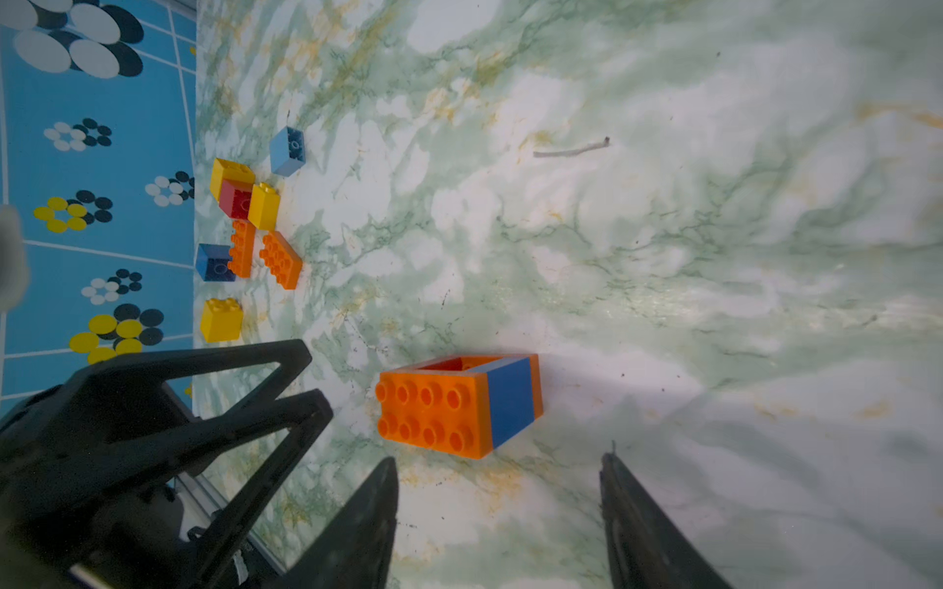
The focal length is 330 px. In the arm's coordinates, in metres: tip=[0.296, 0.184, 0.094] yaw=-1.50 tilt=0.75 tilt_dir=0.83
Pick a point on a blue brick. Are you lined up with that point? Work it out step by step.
Blue brick: at (511, 403)
Spot straight below the gripper: (592, 406)
Error right in the picture: about -0.029 m
Error up in the picture: about 0.004 m
Picture right, in the arm's axes = (cos(yaw), sin(yaw)) = (cos(-1.50), sin(-1.50)) = (0.071, -0.997)
Picture up, in the arm's axes = (-sin(yaw), cos(yaw)) = (0.997, 0.071)
Move = error right * picture right + error up * picture up = -0.029 * (0.071, -0.997) + 0.004 * (0.997, 0.071) = (0.002, 0.029) m
New position = tip + move = (0.296, 0.184) + (0.002, 0.029) = (0.298, 0.213) m
Length of the move = sqrt(0.002^2 + 0.029^2) = 0.029 m
Lined up (within 0.02 m)? 0.029 >= 0.02, so no
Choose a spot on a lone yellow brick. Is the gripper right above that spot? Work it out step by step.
Lone yellow brick: at (222, 319)
Spot straight below the gripper: (592, 406)
Error right in the picture: about -0.426 m
Error up in the picture: about 0.032 m
Picture right, in the arm's axes = (cos(yaw), sin(yaw)) = (cos(-1.50), sin(-1.50)) = (0.071, -0.997)
Picture up, in the arm's axes = (-sin(yaw), cos(yaw)) = (0.997, 0.071)
Move = error right * picture right + error up * picture up = -0.426 * (0.071, -0.997) + 0.032 * (0.997, 0.071) = (0.002, 0.427) m
New position = tip + move = (0.296, 0.184) + (0.002, 0.427) = (0.298, 0.611) m
Length of the move = sqrt(0.002^2 + 0.427^2) = 0.427 m
Lined up (within 0.02 m)? 0.427 >= 0.02, so no
